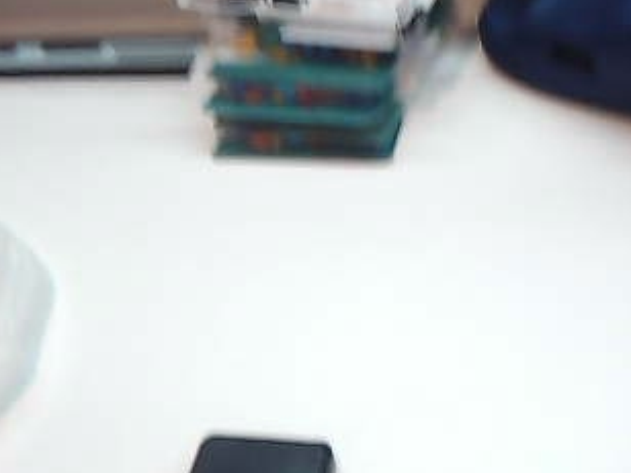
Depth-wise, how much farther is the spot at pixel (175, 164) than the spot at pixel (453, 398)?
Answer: Estimated 18.7 centimeters.
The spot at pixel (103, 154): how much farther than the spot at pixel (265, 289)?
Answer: That's about 13.0 centimeters.
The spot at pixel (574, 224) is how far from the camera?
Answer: I'd estimate 54.7 centimeters.
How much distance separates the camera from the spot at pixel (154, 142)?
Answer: Maybe 68.5 centimeters.
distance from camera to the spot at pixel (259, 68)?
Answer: About 65.1 centimeters from the camera.
